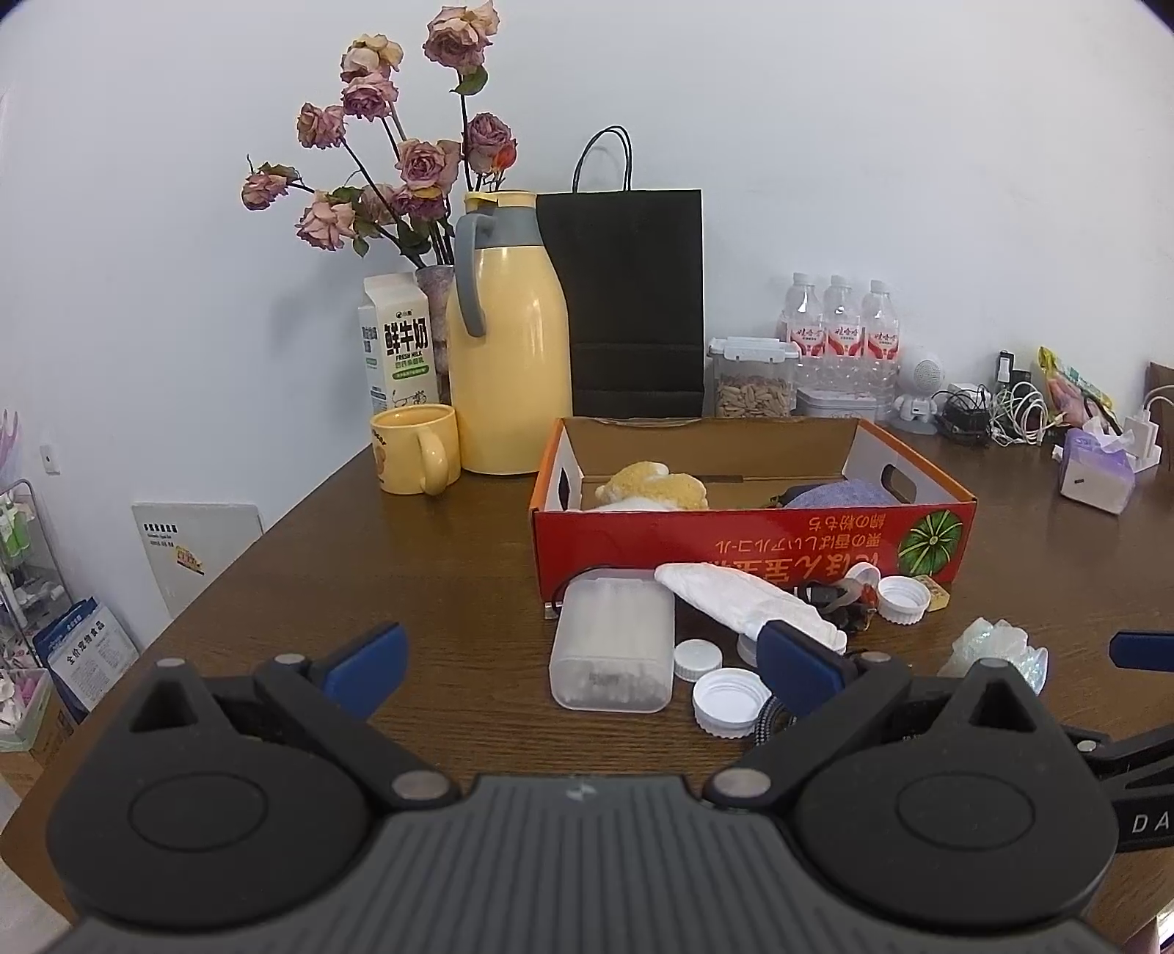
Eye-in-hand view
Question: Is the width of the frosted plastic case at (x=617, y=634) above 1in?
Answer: yep

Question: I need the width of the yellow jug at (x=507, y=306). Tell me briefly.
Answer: Approximately 5.2in.

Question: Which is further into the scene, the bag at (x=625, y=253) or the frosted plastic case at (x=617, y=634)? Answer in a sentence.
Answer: That would be the bag.

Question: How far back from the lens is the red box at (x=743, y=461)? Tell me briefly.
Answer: Depth: 22.1in.

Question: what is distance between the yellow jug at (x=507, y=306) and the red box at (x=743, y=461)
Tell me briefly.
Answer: Estimated: 11.6in.

